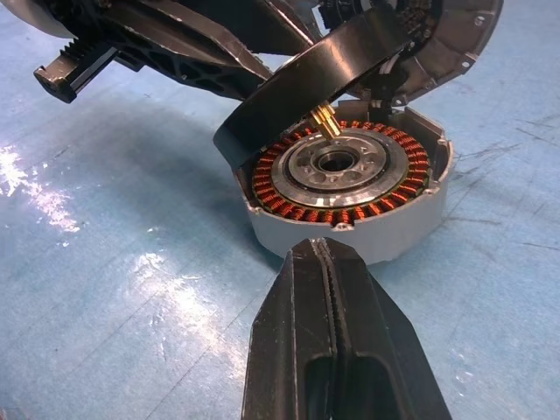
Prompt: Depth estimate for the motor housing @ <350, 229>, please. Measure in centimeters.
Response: 12.3

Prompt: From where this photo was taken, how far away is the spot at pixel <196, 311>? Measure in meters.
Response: 0.148

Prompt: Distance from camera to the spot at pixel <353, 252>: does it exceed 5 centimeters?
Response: Yes

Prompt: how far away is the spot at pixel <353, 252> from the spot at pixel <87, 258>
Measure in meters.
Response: 0.143

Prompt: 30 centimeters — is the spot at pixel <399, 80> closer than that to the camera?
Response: Yes

